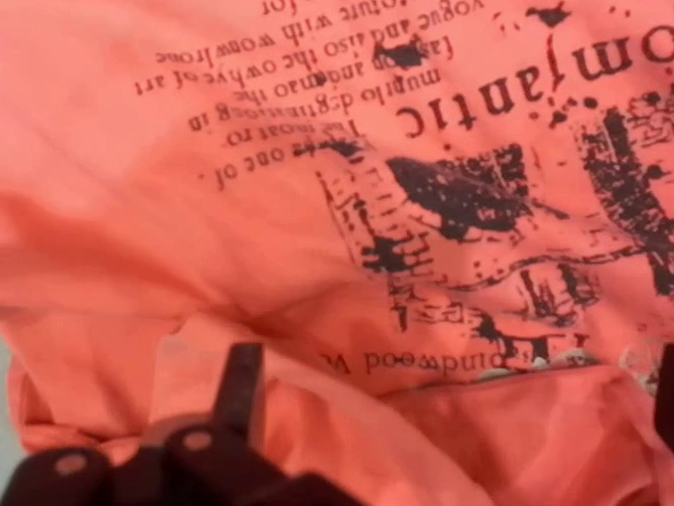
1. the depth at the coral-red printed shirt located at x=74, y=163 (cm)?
~25.7 centimetres.
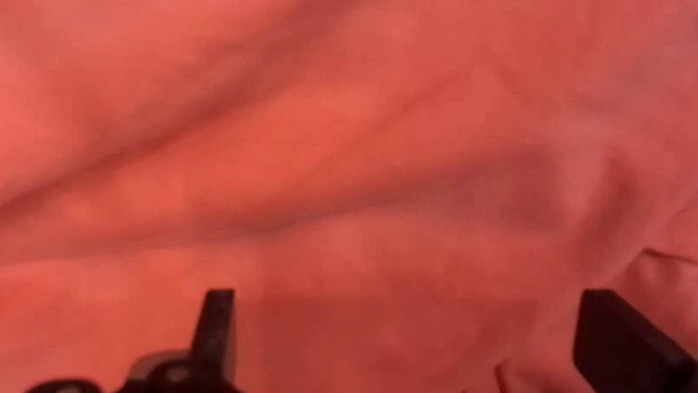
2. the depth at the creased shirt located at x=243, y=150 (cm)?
~15.9 centimetres.
